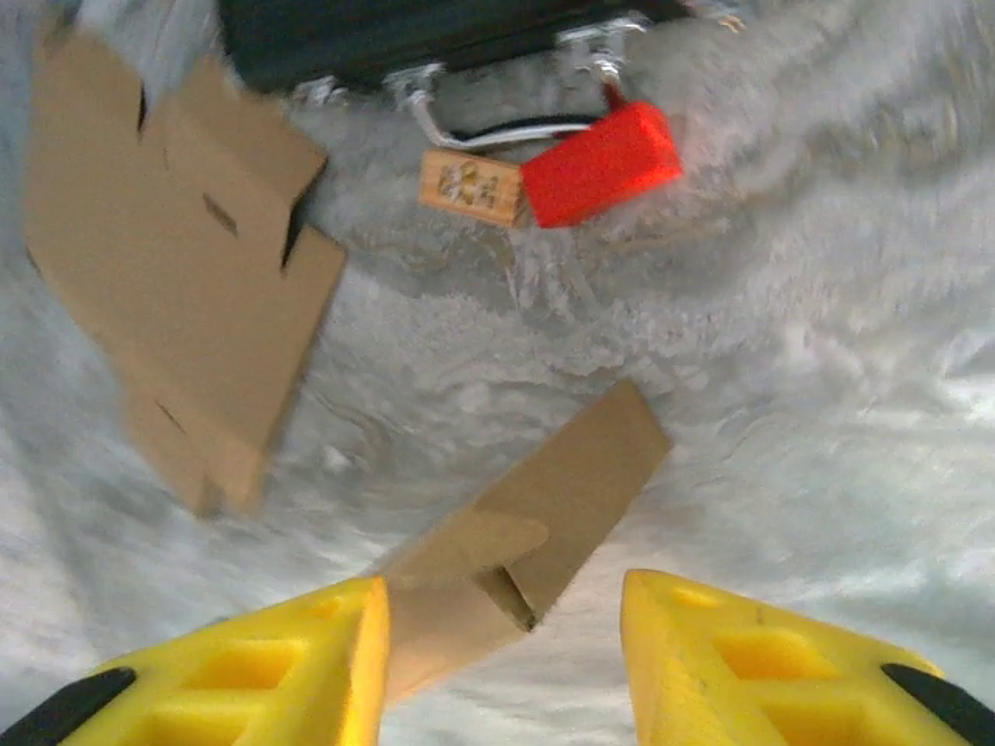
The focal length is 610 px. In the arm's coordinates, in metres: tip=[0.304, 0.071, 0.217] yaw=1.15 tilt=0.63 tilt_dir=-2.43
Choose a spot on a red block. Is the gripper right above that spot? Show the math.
Red block: pixel (624, 156)
Going straight down, the gripper lands at: (766, 377)
Gap right in the picture ≈ -0.052 m
Gap up in the picture ≈ 0.092 m
Picture right, in the arm's axes = (cos(yaw), sin(yaw)) = (cos(1.15), sin(1.15)) = (0.408, 0.913)
Picture up, in the arm's axes = (-sin(yaw), cos(yaw)) = (-0.913, 0.408)
Move = gap right × picture right + gap up × picture up = -0.052 × (0.408, 0.913) + 0.092 × (-0.913, 0.408) = (-0.105, -0.010) m
New position = tip + move = (0.304, 0.071) + (-0.105, -0.010) = (0.199, 0.061) m
Length of the move = √((-0.105)² + (-0.010)²) = 0.105 m
Lined up (within 0.02 m)? 0.105 ≥ 0.02, so no
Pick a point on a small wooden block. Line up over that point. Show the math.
Small wooden block: pixel (478, 187)
Going straight down, the gripper lands at: (766, 377)
Gap right in the picture ≈ -0.134 m
Gap up in the picture ≈ 0.087 m
Picture right, in the arm's axes = (cos(yaw), sin(yaw)) = (cos(1.15), sin(1.15)) = (0.408, 0.913)
Picture up, in the arm's axes = (-sin(yaw), cos(yaw)) = (-0.913, 0.408)
Move = gap right × picture right + gap up × picture up = -0.134 × (0.408, 0.913) + 0.087 × (-0.913, 0.408) = (-0.134, -0.087) m
New position = tip + move = (0.304, 0.071) + (-0.134, -0.087) = (0.170, -0.016) m
Length of the move = √((-0.134)² + (-0.087)²) = 0.160 m
Lined up before the move (within 0.02 m)? 0.160 ≥ 0.02, so no
